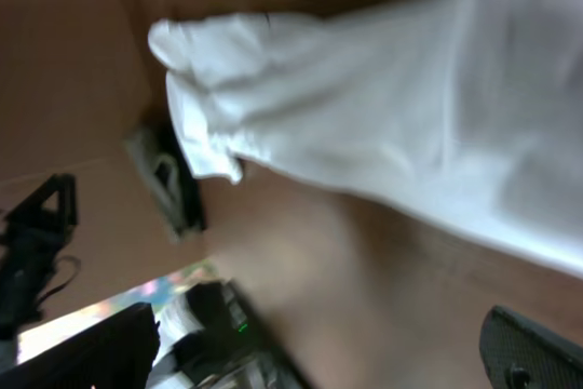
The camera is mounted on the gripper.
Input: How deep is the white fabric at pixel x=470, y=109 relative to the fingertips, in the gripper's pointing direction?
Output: 85 millimetres
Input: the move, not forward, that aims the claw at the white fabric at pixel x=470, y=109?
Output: right 66 millimetres / up 41 millimetres
